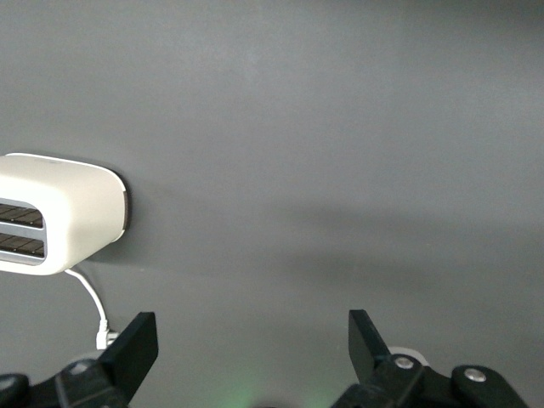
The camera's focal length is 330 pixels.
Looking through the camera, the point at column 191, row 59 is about 501 millimetres away.
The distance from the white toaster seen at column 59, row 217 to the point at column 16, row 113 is 268 millimetres.
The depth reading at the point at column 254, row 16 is 478 millimetres.
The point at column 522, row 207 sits 516 millimetres from the camera.
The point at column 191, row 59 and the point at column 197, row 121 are 92 millimetres apart.
